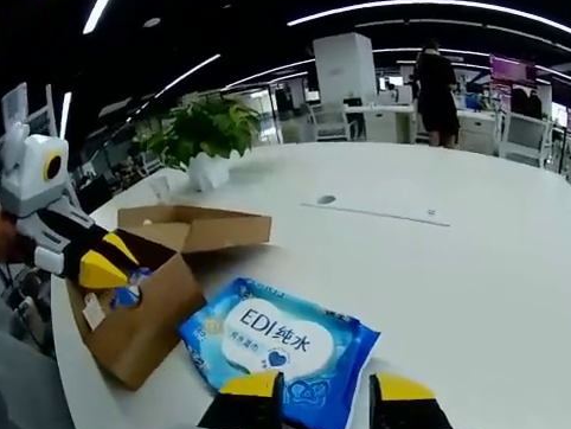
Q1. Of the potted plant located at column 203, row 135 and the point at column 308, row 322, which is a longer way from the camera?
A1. The potted plant located at column 203, row 135

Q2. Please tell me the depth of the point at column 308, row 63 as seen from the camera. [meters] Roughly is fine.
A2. 5.42 meters

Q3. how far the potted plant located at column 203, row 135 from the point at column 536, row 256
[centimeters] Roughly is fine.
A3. 82 centimeters

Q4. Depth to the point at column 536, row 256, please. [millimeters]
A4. 228 millimeters

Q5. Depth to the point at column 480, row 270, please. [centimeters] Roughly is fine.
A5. 24 centimeters

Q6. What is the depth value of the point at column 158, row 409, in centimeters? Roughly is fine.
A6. 18 centimeters

